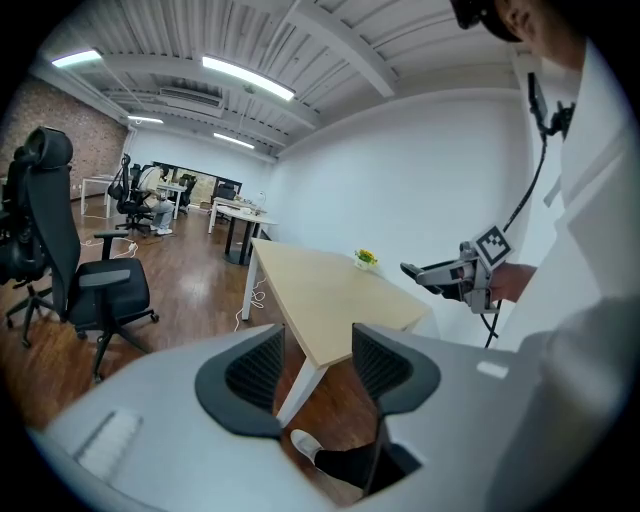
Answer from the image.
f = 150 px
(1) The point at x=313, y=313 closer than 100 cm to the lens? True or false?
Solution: True.
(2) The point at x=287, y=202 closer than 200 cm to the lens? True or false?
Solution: False.
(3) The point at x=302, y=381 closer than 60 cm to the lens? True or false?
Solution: True.
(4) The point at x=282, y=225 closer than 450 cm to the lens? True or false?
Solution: True.
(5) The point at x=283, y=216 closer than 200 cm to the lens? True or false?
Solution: False.
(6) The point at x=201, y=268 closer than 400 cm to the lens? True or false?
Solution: True.
